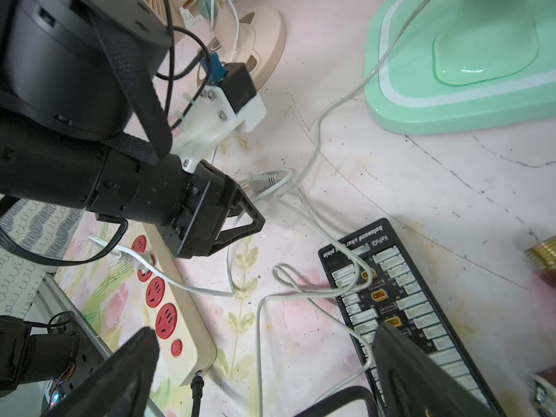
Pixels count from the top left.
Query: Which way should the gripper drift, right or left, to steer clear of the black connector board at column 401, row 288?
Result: left
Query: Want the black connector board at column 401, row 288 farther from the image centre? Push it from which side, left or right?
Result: left
